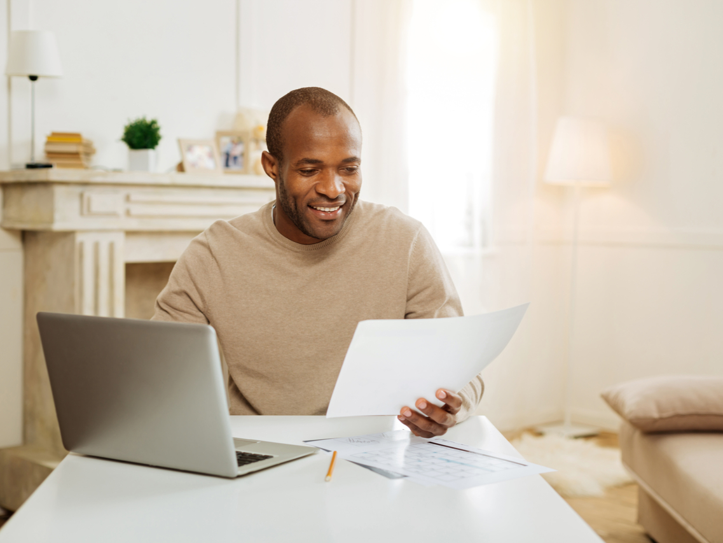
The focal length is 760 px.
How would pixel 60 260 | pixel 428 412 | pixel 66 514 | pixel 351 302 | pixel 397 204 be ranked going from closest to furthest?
pixel 66 514 → pixel 428 412 → pixel 351 302 → pixel 60 260 → pixel 397 204

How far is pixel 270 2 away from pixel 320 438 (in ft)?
8.67

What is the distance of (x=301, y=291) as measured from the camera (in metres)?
1.48

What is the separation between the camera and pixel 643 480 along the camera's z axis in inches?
88.6

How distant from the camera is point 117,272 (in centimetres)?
259

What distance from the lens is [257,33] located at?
10.8 feet

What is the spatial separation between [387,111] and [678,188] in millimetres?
1427

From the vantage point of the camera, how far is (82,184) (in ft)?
8.22

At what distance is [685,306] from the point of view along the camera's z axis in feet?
11.8

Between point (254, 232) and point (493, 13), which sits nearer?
point (254, 232)

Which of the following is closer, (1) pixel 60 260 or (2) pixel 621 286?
(1) pixel 60 260

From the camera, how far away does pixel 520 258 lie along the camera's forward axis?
12.9 ft

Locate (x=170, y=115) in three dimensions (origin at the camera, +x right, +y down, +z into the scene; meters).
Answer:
(-0.75, -0.62, 3.01)

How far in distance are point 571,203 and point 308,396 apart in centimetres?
298

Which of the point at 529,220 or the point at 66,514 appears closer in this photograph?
the point at 66,514

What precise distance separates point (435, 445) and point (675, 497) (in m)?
1.18

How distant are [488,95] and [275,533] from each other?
3.31 metres

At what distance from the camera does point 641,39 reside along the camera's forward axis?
373 cm

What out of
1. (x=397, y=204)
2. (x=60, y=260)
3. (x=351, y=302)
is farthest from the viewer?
(x=397, y=204)

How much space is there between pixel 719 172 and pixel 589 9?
1136 mm

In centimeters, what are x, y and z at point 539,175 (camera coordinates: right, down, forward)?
(96, -52, 407)

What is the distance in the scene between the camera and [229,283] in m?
1.48

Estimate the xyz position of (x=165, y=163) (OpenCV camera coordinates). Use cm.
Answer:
(-77, -42, 299)
